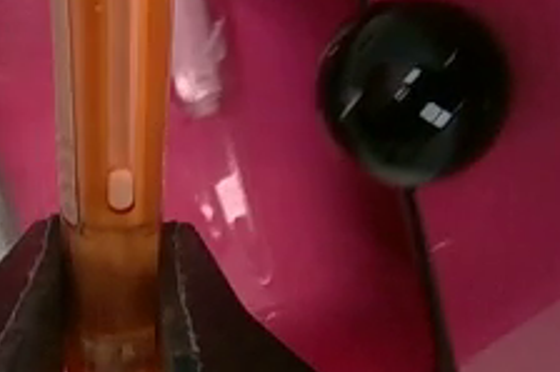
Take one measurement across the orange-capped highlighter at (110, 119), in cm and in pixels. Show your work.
True span ≈ 1.2 cm
Edge pixels: (58, 119), (166, 119)
Span in the image = 166 − 58 = 108 px
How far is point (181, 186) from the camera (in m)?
0.23
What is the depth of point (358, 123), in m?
0.15
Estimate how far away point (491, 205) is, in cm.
16.9
